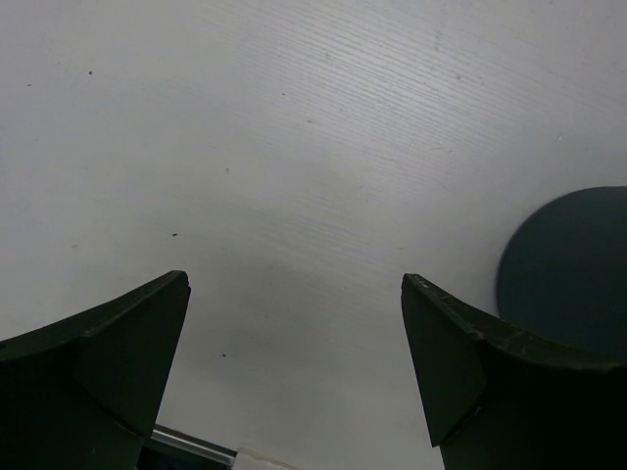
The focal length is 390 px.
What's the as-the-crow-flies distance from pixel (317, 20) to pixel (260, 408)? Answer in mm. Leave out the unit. 322
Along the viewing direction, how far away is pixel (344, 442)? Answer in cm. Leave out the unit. 34.4
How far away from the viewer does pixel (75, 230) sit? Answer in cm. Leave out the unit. 31.4
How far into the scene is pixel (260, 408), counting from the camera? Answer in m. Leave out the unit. 0.340
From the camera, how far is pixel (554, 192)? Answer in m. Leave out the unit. 0.301
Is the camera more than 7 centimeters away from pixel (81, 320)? Yes.
